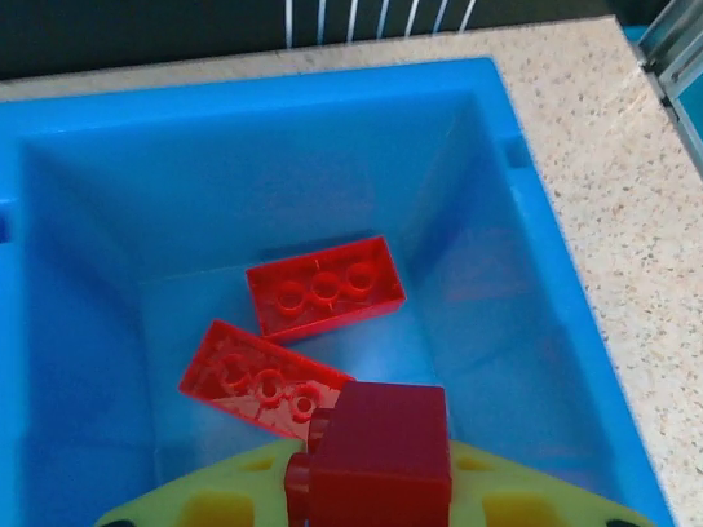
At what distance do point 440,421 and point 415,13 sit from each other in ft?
0.932

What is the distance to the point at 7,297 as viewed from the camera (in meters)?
0.119

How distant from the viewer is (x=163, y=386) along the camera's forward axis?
0.217 metres

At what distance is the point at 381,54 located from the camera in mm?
307

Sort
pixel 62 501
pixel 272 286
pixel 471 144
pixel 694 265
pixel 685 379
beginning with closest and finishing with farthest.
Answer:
pixel 62 501
pixel 471 144
pixel 272 286
pixel 685 379
pixel 694 265

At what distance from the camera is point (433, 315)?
0.225m

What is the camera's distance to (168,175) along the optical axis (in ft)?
0.534

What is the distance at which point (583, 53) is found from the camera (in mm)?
330

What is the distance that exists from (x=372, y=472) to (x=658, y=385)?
24.1 cm

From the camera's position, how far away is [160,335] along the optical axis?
0.740ft

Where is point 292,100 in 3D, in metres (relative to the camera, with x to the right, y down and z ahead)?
(-0.017, -0.048, 0.150)

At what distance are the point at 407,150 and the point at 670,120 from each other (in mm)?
234

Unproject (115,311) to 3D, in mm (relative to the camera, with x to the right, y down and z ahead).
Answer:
(-88, 18, 189)

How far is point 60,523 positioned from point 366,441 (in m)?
0.088

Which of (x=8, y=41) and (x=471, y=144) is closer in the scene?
(x=471, y=144)

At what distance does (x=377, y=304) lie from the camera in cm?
22.2

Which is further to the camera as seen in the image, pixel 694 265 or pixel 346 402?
pixel 694 265

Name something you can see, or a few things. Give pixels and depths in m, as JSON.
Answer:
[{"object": "red lego", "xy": [379, 495], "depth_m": 0.066}]
